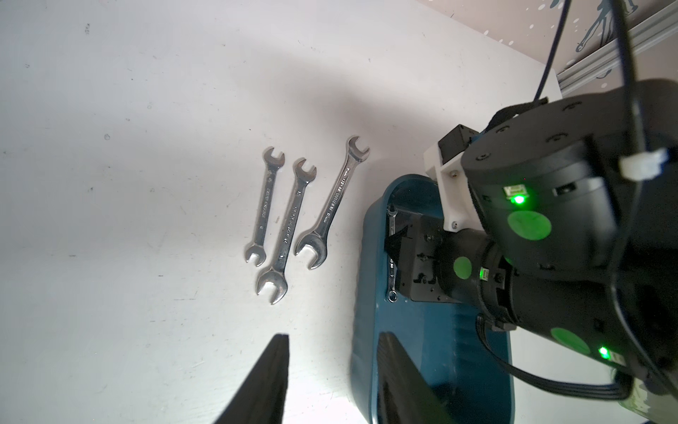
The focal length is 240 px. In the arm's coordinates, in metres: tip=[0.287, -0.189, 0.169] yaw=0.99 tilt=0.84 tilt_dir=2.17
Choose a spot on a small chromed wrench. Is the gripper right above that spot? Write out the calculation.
Small chromed wrench: pixel (274, 274)
Going straight down, the gripper lands at: (274, 307)
Error right in the image ≈ -0.003 m
Error up in the image ≈ 0.030 m
Image right, in the arm's axes = (cos(yaw), sin(yaw)) = (cos(0.99), sin(0.99)) = (0.549, 0.836)
Image up, in the arm's axes = (-sin(yaw), cos(yaw)) = (-0.836, 0.549)
Move = error right × image right + error up × image up = -0.003 × (0.549, 0.836) + 0.030 × (-0.836, 0.549) = (-0.027, 0.014) m
New position = tip + move = (0.287, -0.189) + (-0.027, 0.014) = (0.260, -0.175) m
Length of the move = √((-0.027)² + 0.014²) = 0.030 m
Lined up (within 0.02 m)? 0.030 ≥ 0.02, so no
